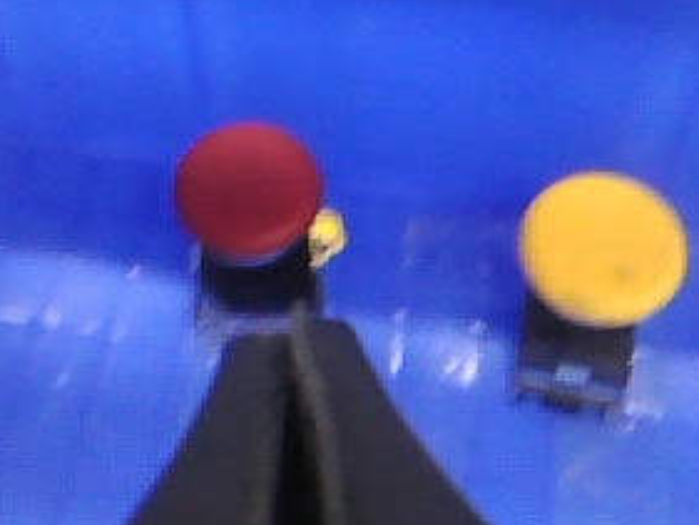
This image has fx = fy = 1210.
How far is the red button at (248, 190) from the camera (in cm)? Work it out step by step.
Physical span: about 3.7 cm
Opposite edges: (175, 190), (322, 190)
Span in the image = 322 - 175 = 147 px
Distance from the camera = focal length * physical span / span in the image = 1210 * 3.7 / 147 = 30.5 cm
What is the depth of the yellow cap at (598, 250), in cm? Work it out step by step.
Physical span: about 3.8 cm
Opposite edges: (521, 250), (687, 250)
Span in the image = 687 - 521 = 166 px
Distance from the camera = focal length * physical span / span in the image = 1210 * 3.8 / 166 = 27.7 cm
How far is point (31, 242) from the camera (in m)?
0.377
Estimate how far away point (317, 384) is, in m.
0.099
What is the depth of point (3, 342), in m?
0.359
